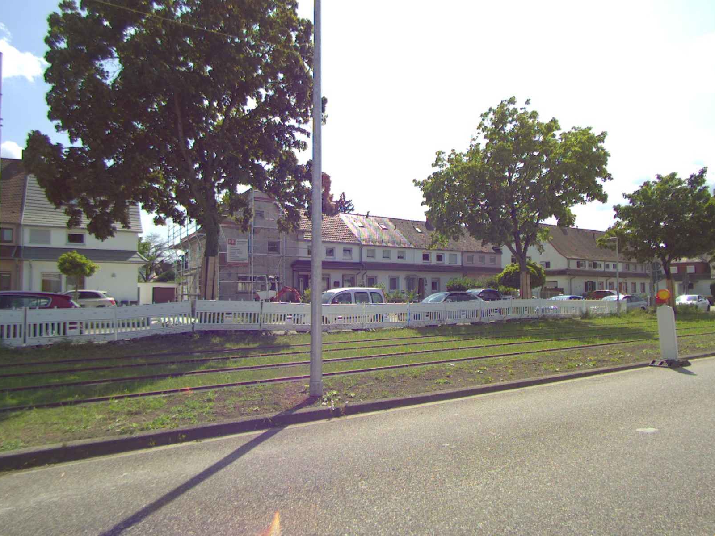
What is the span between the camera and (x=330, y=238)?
37.7 meters

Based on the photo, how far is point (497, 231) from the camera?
76.6 feet

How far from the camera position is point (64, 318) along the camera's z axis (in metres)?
11.7

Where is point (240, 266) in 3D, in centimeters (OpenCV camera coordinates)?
(-899, -8, 3317)

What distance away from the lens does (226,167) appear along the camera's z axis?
14719 mm

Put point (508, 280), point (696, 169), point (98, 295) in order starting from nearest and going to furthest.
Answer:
point (98, 295) < point (696, 169) < point (508, 280)

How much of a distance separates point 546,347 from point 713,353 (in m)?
3.51

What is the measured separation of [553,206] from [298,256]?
63.1 feet

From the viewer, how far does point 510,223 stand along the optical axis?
80.5ft

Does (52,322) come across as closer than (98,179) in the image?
Yes

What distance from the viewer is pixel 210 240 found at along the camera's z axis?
578 inches

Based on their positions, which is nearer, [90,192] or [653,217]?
[90,192]

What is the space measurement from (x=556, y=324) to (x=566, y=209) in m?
11.1

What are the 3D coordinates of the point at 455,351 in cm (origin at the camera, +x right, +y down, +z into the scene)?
(240, 198, 1098)

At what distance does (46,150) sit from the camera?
11810 mm

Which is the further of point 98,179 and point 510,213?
point 510,213

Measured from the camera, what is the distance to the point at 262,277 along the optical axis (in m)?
30.3

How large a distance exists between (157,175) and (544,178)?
17747 mm

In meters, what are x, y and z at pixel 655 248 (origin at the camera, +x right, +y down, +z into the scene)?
(21.29, -1.36, 32.73)

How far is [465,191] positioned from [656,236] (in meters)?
17.9

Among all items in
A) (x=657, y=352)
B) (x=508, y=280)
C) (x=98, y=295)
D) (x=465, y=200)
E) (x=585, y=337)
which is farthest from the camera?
(x=508, y=280)

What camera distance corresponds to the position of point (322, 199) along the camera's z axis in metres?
15.8

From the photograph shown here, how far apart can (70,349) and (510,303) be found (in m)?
18.6
